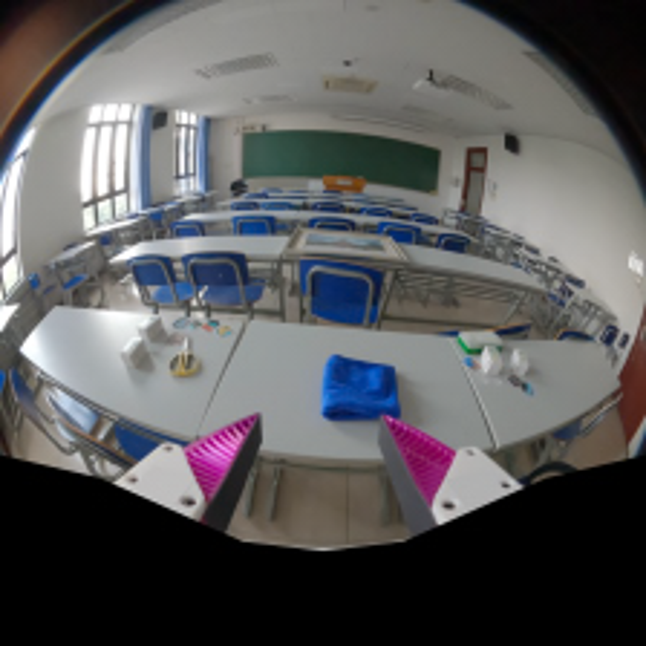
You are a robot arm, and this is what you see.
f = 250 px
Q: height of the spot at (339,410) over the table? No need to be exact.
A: 3 cm
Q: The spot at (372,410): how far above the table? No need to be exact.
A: 3 cm
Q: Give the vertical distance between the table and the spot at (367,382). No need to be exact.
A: 3 cm
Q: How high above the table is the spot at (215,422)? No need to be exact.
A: 0 cm
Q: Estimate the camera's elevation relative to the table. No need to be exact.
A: 42 cm
